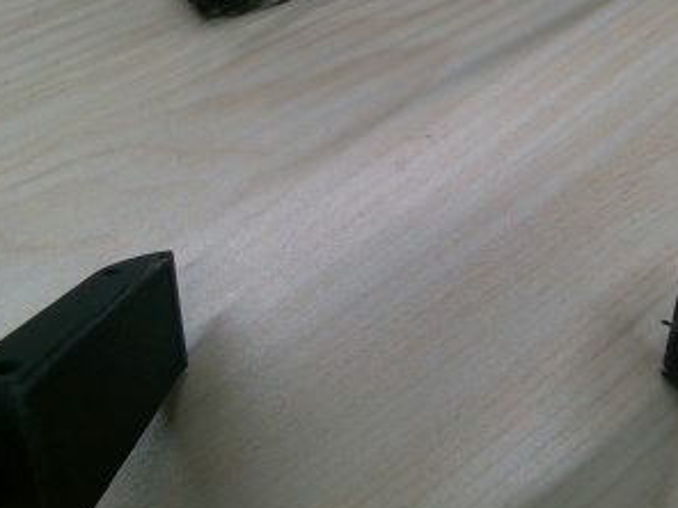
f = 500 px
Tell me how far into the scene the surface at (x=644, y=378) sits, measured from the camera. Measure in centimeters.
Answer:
9.4 centimeters from the camera.
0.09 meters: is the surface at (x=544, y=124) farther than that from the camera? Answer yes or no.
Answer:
yes
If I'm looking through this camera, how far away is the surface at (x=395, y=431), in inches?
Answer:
Somewhere near 3.7 inches.
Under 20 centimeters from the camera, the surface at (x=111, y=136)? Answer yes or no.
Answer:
yes
